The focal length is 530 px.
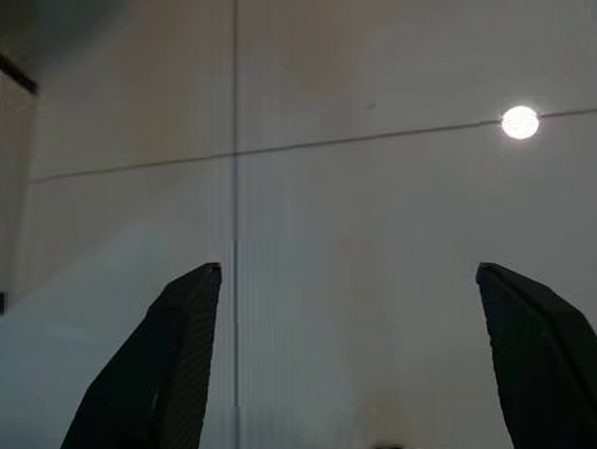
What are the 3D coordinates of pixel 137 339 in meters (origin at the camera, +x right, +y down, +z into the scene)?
(-0.025, 0.018, 0.083)

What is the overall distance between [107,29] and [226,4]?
23.3cm

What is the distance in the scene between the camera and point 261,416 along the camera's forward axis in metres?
0.704

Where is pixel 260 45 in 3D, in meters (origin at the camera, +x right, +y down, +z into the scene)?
(-0.065, -0.303, 0.891)

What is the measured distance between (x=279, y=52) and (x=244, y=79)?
2.92 inches

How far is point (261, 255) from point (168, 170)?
0.221 meters

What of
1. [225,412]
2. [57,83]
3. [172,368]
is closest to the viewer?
[172,368]

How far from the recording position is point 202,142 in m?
0.858

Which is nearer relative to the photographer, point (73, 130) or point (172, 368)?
point (172, 368)

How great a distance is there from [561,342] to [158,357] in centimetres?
6.1

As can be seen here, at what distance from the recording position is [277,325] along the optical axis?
73.8 cm

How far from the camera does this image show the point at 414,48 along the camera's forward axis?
2.736 ft

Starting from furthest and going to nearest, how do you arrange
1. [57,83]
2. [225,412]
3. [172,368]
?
[57,83] → [225,412] → [172,368]

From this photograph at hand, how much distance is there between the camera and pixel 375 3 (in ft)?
2.850

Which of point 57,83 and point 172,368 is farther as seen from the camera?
point 57,83

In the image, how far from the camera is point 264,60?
0.881 m

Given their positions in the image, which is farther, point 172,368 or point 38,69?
point 38,69

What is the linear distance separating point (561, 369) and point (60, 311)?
86.1 centimetres

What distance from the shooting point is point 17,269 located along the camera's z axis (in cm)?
86.0

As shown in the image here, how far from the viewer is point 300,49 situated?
0.872m

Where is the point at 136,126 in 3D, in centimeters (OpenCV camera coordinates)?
(-27.7, -16.8, 89.4)

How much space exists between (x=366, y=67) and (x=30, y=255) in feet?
2.053

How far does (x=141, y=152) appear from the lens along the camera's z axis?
34.53 inches
